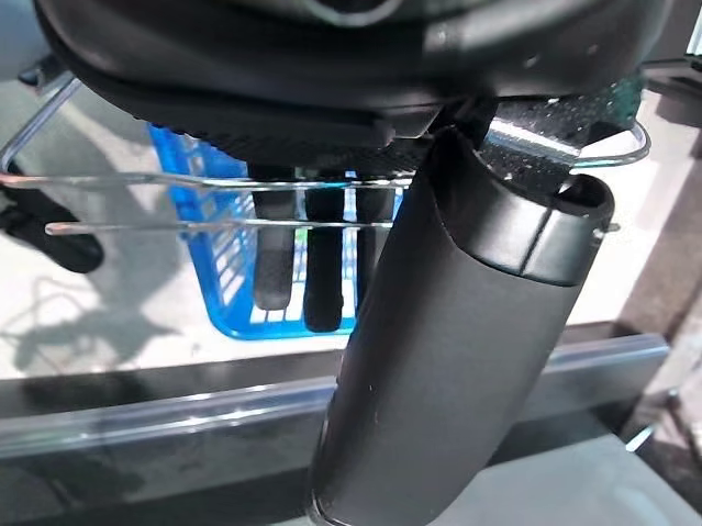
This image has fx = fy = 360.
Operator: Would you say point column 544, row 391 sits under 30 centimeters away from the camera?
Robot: No.
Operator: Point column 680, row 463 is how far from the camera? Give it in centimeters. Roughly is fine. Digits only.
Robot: 99
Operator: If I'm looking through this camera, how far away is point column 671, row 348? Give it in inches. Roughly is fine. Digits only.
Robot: 35
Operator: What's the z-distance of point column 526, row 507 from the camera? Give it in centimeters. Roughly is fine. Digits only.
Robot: 80
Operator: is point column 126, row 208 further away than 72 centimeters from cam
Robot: No.
